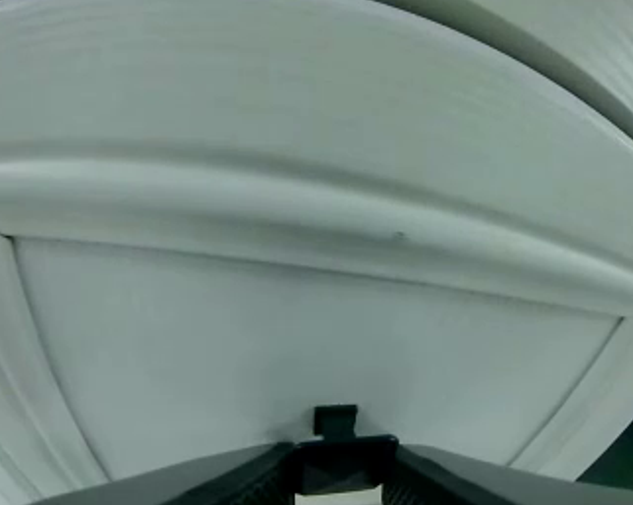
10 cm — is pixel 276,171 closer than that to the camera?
Yes.
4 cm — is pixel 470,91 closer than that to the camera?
No.
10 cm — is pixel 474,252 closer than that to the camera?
Yes.
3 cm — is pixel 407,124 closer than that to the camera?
No.
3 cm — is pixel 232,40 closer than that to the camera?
No.
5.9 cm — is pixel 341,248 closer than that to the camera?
No.
